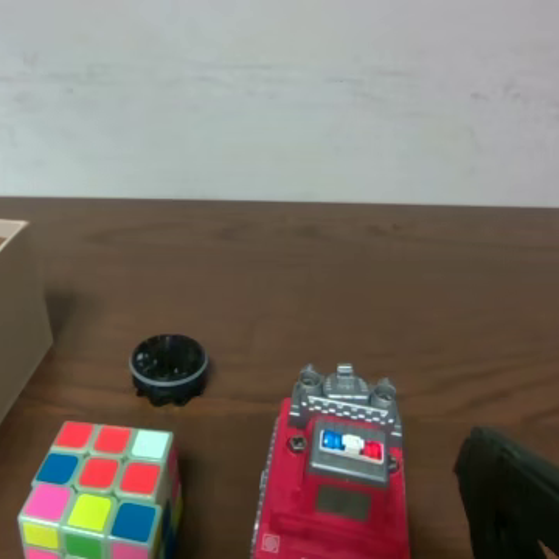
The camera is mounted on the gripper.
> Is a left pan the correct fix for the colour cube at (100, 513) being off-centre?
yes
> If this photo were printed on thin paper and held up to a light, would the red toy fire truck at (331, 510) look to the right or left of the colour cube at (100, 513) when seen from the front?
right
